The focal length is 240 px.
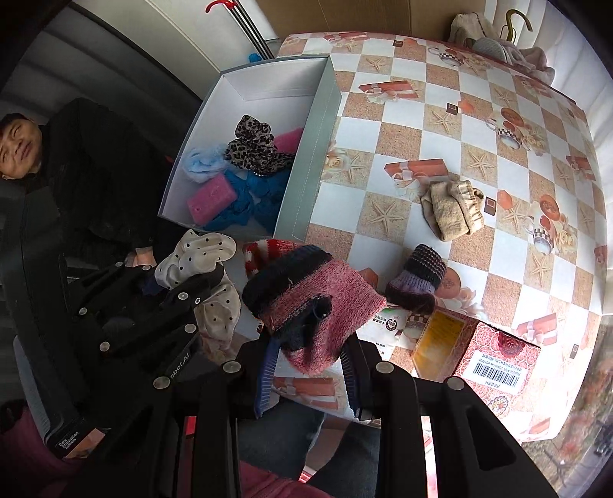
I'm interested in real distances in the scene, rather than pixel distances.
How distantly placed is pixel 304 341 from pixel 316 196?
261mm

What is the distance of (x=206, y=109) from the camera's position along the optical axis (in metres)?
0.305

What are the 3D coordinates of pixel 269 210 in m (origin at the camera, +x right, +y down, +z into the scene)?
(-0.050, -0.066, 0.297)

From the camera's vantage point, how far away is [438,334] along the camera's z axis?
203mm

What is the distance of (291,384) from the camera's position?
302 millimetres

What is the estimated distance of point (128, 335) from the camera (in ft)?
0.316

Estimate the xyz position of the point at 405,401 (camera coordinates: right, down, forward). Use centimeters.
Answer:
(2.9, 4.2, 5.8)

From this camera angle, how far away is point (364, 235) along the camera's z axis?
0.994 feet

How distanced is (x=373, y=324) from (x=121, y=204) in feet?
2.151

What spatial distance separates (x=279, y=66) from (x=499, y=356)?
44.7cm

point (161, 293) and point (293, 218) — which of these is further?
point (293, 218)

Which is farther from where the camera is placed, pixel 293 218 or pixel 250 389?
pixel 293 218

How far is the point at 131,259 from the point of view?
561 mm

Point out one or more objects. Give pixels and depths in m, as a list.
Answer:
- knitted sock [307,303]: 0.097 m
- dark striped sock [420,272]: 0.233 m

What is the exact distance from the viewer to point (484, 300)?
248mm

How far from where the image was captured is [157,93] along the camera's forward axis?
28.57 inches

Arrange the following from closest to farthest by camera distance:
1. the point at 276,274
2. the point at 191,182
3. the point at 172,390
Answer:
1. the point at 172,390
2. the point at 276,274
3. the point at 191,182

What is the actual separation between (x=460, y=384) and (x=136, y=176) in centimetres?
71.1
